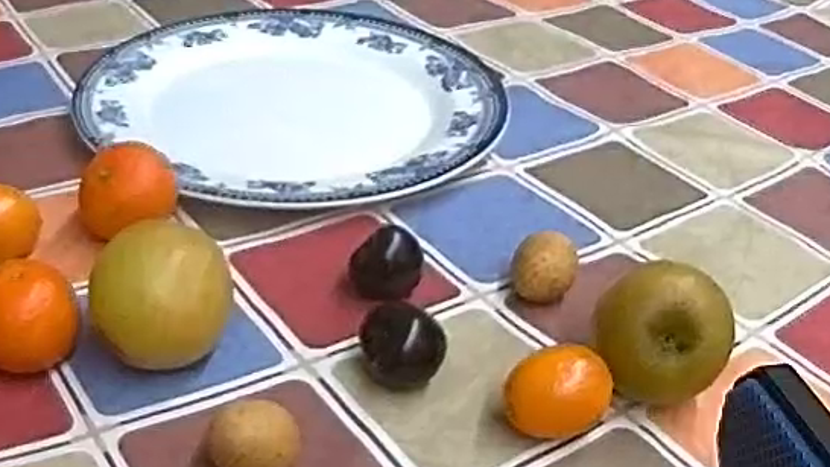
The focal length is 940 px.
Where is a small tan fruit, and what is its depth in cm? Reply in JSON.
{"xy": [251, 438], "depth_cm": 25.2}
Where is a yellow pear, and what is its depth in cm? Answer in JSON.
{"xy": [161, 294], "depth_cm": 28.7}
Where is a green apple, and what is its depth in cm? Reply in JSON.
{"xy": [663, 330], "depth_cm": 28.0}
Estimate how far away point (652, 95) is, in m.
0.519
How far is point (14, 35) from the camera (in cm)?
56.6
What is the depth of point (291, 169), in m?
0.426
